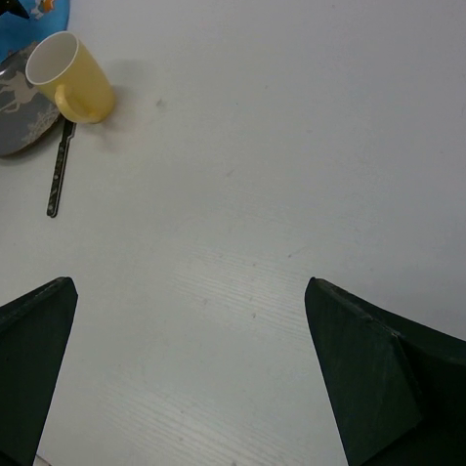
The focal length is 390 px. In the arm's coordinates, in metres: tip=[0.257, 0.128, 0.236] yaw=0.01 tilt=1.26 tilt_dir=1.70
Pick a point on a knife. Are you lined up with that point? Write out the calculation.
Knife: pixel (53, 194)
Where the gripper would land if it went straight down: (283, 343)
Offset right in the picture ≈ -0.286 m
Offset up in the picture ≈ 0.205 m
Picture right, in the arm's axes = (cos(yaw), sin(yaw)) = (cos(0.01), sin(0.01)) = (1.000, 0.010)
Picture up, in the arm's axes = (-sin(yaw), cos(yaw)) = (-0.010, 1.000)
Move = offset right × picture right + offset up × picture up = -0.286 × (1.000, 0.010) + 0.205 × (-0.010, 1.000) = (-0.288, 0.202) m
Goal = tip + move = (0.257, 0.128) + (-0.288, 0.202) = (-0.031, 0.330) m
Distance to move = √((-0.288)² + 0.202²) = 0.352 m
Lined up (within 0.02 m)? 0.352 ≥ 0.02, so no
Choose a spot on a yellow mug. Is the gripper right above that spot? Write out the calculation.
Yellow mug: pixel (86, 95)
Where the gripper would land if it went straight down: (283, 343)
Offset right in the picture ≈ -0.208 m
Offset up in the picture ≈ 0.306 m
Picture right, in the arm's axes = (cos(yaw), sin(yaw)) = (cos(0.01), sin(0.01)) = (1.000, 0.010)
Picture up, in the arm's axes = (-sin(yaw), cos(yaw)) = (-0.010, 1.000)
Move = offset right × picture right + offset up × picture up = -0.208 × (1.000, 0.010) + 0.306 × (-0.010, 1.000) = (-0.211, 0.304) m
Goal = tip + move = (0.257, 0.128) + (-0.211, 0.304) = (0.046, 0.432) m
Distance to move = √((-0.211)² + 0.304²) = 0.370 m
Lined up (within 0.02 m)? 0.370 ≥ 0.02, so no
